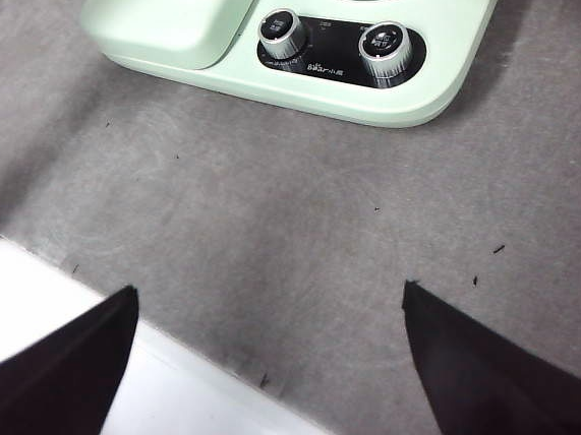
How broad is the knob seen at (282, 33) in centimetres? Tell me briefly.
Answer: Looks like 3.2 cm.
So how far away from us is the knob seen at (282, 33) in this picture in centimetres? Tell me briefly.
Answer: I'd say 34.8 cm.
